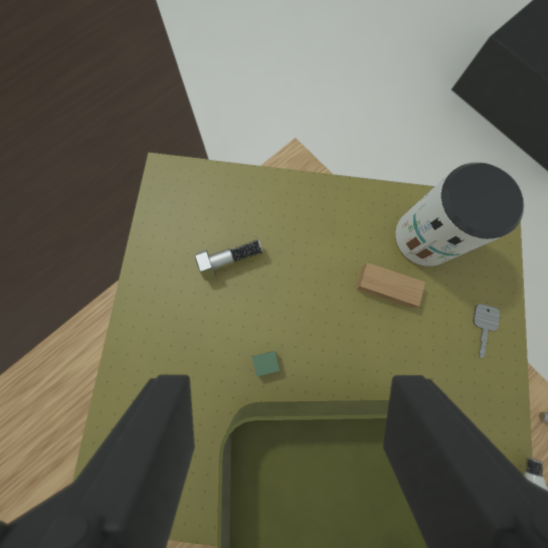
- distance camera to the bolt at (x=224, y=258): 0.342 m
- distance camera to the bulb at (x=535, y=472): 0.310 m
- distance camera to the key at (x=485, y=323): 0.354 m
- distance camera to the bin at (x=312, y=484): 0.315 m
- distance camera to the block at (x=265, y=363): 0.327 m
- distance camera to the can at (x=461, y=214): 0.266 m
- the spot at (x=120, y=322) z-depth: 0.350 m
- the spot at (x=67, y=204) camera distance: 0.642 m
